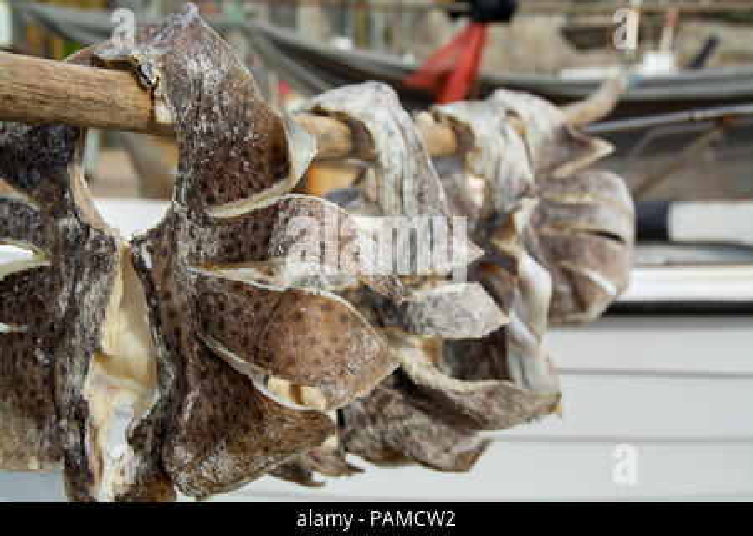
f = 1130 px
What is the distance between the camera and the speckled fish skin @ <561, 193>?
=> It's roughly 49.1 inches from the lens.
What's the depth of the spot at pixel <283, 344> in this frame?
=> 35.7 inches from the camera.
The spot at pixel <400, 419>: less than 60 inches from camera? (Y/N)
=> Y.
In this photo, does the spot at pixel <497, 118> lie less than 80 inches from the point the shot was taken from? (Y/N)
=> Y.
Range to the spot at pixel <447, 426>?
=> About 45.8 inches.
